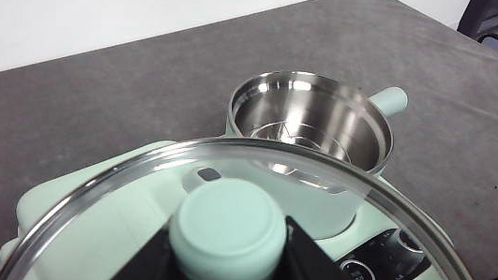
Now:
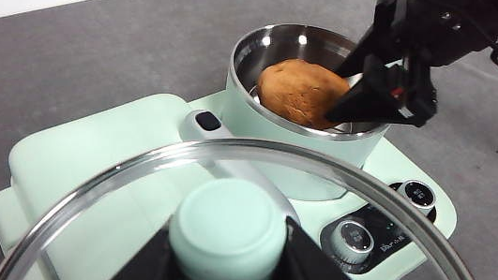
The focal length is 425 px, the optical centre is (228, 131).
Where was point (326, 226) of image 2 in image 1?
hidden
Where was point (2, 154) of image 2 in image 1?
[9, 204]
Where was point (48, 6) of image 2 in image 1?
[54, 57]
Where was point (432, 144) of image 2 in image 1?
[431, 182]
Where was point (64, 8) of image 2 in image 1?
[70, 59]
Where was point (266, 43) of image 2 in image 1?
[262, 90]
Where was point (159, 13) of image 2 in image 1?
[161, 61]
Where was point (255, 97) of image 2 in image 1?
hidden
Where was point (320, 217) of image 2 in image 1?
hidden
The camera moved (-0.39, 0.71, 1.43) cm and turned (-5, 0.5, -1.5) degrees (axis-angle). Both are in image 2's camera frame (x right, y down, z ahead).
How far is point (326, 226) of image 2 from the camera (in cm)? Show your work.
Same point in image 1: hidden, so can't triangulate
Estimated depth: about 37.1 cm
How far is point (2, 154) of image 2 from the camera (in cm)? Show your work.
Same point in image 1: (9, 204)
Lens distortion: small
Corrected for the turn = (9, 204) rotated by (5, -0.5, 1.5) degrees = (5, 161)
Parallax in y = 161 - 154 = 7 px, too small to triangulate
Estimated depth: about 44.7 cm
